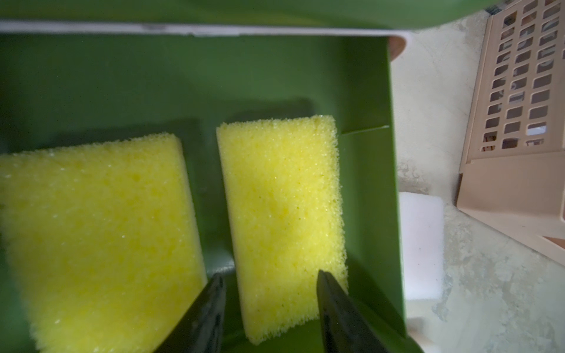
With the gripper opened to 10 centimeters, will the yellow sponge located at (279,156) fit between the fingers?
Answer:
yes
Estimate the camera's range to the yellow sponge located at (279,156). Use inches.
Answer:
~4.4 inches
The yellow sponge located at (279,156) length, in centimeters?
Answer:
~11.3 centimeters
